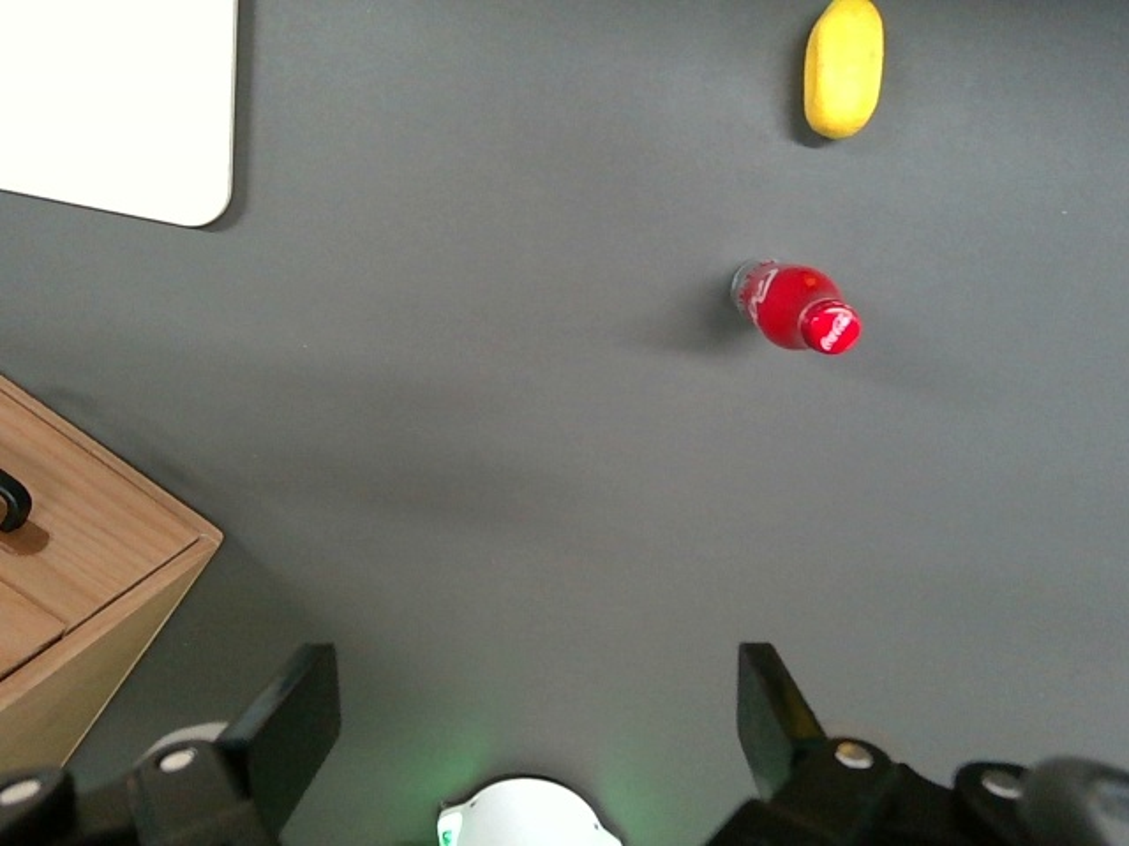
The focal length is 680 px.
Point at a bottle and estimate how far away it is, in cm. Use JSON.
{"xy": [794, 300], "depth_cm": 37.9}
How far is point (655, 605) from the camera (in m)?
0.605
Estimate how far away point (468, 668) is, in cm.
63.5
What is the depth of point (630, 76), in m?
0.481
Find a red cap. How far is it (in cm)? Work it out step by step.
Location: (829, 325)
Endpoints: (801, 326), (861, 326)
Span in pixels = 861 - 801 = 60 px
True span: about 2.9 cm
Depth = focal length * true span / span in pixels = 680 * 2.9 / 60 = 32.9 cm
